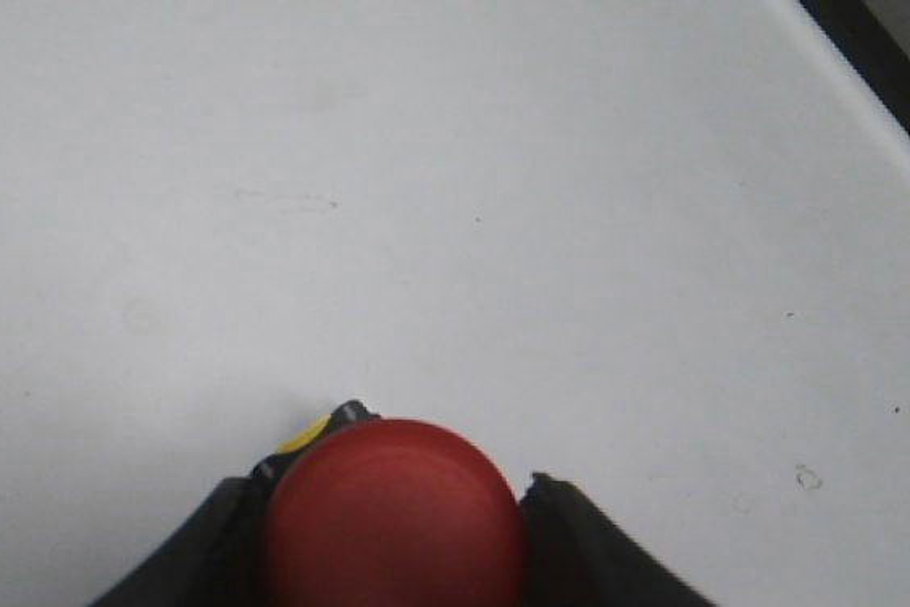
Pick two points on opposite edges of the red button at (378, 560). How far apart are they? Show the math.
Physical size: about 3.7 cm
Endpoints: (265, 560), (523, 560)
Apparent size = 523 - 265 = 258 px
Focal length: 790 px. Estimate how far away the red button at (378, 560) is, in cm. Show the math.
Distance = focal length * physical size / apparent size = 790 * 3.7 / 258 = 11.3 cm
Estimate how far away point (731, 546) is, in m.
0.213
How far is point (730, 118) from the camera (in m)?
0.241
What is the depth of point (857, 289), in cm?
24.3
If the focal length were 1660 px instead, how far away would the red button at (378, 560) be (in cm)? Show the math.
Distance = focal length * physical size / apparent size = 1660 * 3.7 / 258 = 23.8 cm
